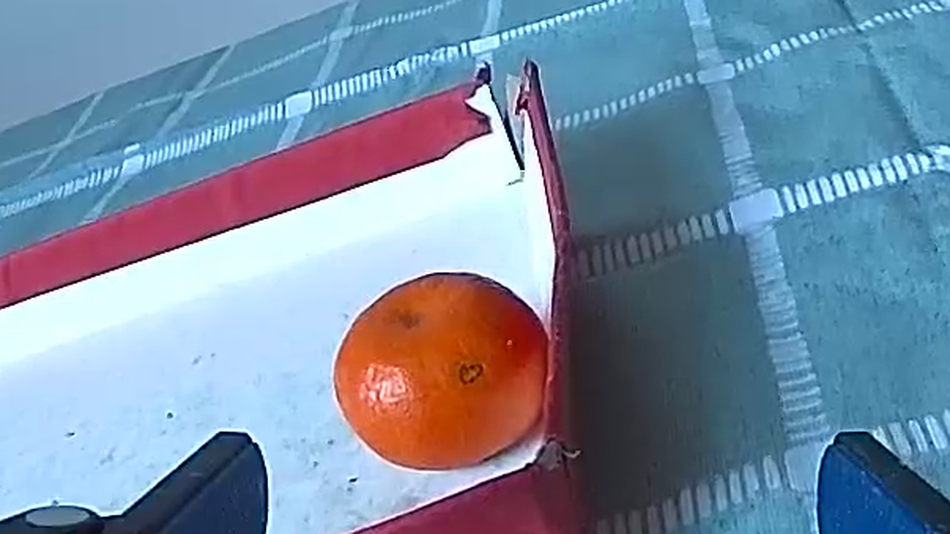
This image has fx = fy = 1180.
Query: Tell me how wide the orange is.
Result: 4.5 cm
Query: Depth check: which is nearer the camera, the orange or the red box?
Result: the orange
